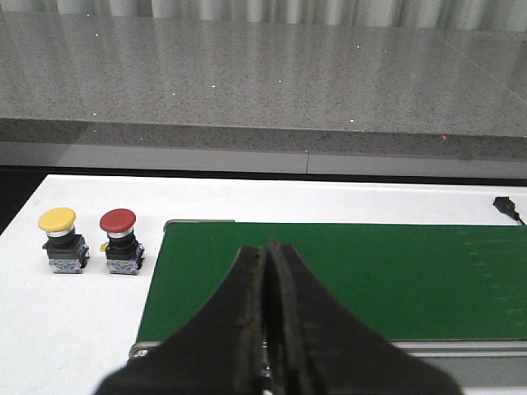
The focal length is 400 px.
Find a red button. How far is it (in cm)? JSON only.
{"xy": [118, 220], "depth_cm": 45.2}
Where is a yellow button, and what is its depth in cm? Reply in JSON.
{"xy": [58, 220], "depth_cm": 44.7}
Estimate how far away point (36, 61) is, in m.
0.810
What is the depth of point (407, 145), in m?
0.612
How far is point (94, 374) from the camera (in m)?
0.384
